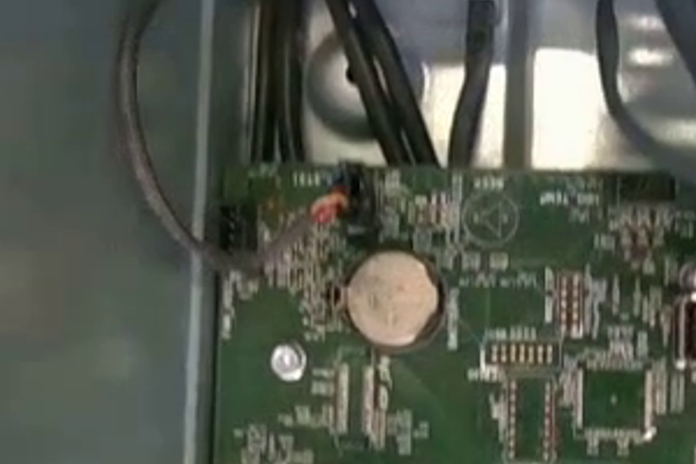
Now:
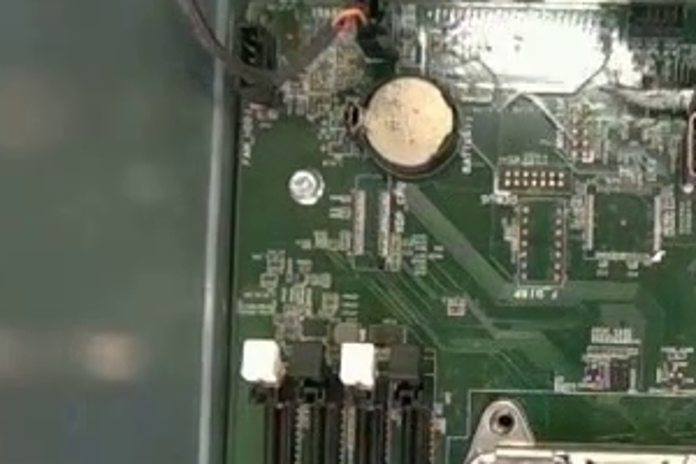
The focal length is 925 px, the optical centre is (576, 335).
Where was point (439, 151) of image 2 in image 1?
[424, 330]
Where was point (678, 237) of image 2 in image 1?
[670, 414]
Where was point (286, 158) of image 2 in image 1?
[267, 332]
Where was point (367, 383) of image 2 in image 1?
out of view
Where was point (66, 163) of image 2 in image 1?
[29, 416]
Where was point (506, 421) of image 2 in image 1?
out of view
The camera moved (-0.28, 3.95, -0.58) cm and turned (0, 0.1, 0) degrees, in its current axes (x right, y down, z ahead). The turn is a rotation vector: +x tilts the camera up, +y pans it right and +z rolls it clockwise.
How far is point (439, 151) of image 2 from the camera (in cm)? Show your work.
Match in image 1: (424, 330)
Lens distortion: small
With the camera's turn undone = (424, 330) rotated by (0, -0.1, 0) degrees = (422, 330)
Shift in y = 330 - 151 = 179 px
Pixels from centre = 330 - 335 = -5 px
Depth = (focal length · move down - pixels from centre · move ahead) / shift = (925 · 3.95 - (-5) · (-0.58)) / 179 = (3653.75 - 2.9) / 179 = 3650.85 / 179 = 20.4 cm
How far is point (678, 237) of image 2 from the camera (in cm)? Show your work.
Match in image 1: (670, 414)
Lens distortion: small
With the camera's turn undone = (670, 414) rotated by (0, -0.1, 0) degrees = (668, 414)
Shift in y = 414 - 237 = 177 px
Pixels from centre = 414 - 335 = 79 px
Depth = (focal length · move down - pixels from centre · move ahead) / shift = (925 · 3.95 - 79 · (-0.58)) / 177 = (3653.75 - (-45.82)) / 177 = 3699.57 / 177 = 20.9 cm
